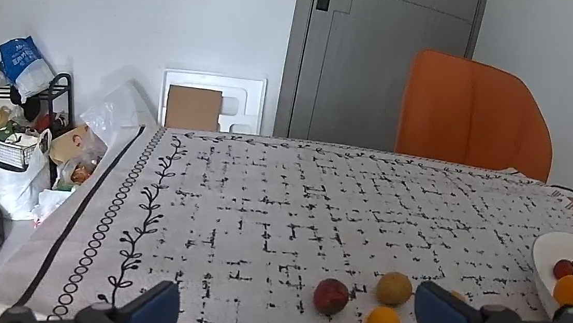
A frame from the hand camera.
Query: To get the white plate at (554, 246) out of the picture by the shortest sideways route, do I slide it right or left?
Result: right
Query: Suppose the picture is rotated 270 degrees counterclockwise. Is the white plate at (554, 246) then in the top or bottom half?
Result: bottom
